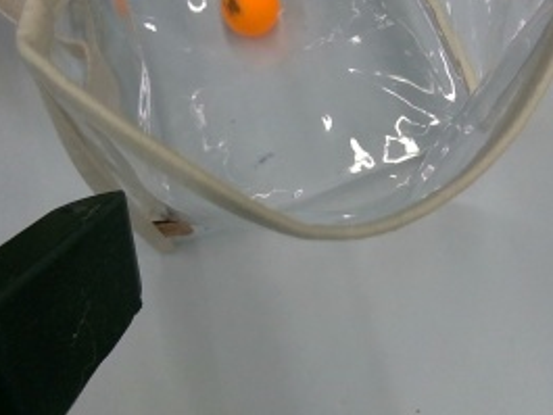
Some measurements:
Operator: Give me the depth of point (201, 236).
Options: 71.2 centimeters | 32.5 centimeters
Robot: 32.5 centimeters
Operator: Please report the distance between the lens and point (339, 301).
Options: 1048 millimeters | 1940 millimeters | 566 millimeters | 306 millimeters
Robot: 306 millimeters
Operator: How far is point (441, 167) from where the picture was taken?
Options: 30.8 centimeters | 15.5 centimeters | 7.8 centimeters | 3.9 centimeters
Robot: 30.8 centimeters
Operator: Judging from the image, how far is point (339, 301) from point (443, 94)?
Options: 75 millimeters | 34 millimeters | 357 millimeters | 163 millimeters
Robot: 163 millimeters
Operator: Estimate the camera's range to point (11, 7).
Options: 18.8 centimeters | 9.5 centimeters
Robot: 18.8 centimeters
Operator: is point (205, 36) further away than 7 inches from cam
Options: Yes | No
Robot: Yes
